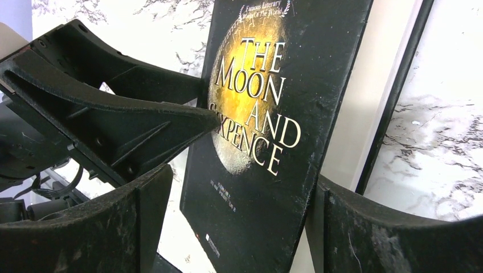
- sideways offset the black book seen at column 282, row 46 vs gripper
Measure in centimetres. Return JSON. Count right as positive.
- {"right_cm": 2.8}
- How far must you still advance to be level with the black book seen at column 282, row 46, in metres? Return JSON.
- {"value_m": 0.037}
